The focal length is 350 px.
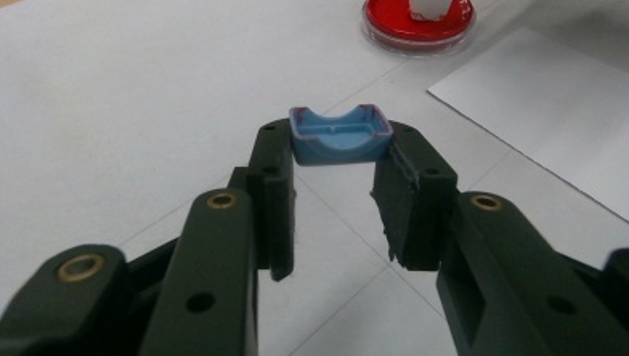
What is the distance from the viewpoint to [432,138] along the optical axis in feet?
0.651

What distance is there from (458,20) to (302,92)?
0.401ft

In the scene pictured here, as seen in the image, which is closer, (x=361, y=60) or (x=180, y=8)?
(x=361, y=60)

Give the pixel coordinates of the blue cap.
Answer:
(337, 135)

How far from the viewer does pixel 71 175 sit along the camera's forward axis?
0.191 meters

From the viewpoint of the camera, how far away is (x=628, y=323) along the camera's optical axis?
0.198 feet

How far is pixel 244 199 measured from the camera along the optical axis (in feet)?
0.255

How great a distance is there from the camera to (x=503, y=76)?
22.6 cm

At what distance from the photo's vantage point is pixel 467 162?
0.616 ft

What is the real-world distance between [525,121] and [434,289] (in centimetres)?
12.1

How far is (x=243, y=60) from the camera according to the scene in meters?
0.246

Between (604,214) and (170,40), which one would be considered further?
(170,40)

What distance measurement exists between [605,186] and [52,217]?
282 mm

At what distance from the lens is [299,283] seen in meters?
0.153

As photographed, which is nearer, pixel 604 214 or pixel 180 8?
pixel 604 214

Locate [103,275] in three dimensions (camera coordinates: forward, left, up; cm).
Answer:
(5.8, 3.6, -1.6)

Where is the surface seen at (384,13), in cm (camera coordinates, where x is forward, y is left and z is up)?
(25.0, -5.0, 11.8)

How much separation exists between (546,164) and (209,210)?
0.183 m
